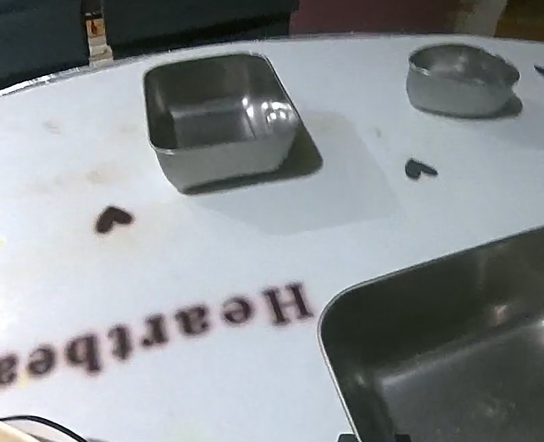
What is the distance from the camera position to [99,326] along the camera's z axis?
0.274 meters

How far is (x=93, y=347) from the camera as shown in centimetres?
26.4

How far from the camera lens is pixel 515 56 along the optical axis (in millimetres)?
559

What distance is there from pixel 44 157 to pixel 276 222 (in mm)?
210

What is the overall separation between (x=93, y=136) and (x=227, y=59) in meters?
0.126

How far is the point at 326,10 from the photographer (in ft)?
5.684

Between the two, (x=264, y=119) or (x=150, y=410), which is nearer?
(x=150, y=410)

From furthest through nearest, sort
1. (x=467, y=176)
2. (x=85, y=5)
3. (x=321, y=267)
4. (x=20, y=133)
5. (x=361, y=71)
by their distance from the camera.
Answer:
(x=85, y=5) > (x=361, y=71) > (x=20, y=133) > (x=467, y=176) > (x=321, y=267)

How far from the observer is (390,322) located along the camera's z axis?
19.3 centimetres

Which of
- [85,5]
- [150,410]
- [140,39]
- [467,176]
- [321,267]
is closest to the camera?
[150,410]

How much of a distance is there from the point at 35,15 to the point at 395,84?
2.072 feet

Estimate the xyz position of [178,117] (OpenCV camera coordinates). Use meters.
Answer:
(-0.080, -0.089, 0.421)

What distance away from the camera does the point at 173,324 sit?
0.898 ft

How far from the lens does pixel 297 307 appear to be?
0.282 meters

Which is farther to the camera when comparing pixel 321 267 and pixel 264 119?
pixel 264 119

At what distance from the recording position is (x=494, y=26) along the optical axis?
2.182 metres

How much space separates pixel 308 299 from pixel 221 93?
215 mm

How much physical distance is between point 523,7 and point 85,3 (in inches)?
90.98

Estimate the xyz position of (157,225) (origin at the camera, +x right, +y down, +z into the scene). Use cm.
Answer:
(-7.6, 0.1, 32.9)

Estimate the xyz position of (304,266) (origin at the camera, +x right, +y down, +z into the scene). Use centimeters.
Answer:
(1.9, 2.7, 30.4)

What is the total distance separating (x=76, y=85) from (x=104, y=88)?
3.7cm

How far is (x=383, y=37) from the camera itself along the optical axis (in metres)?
0.557
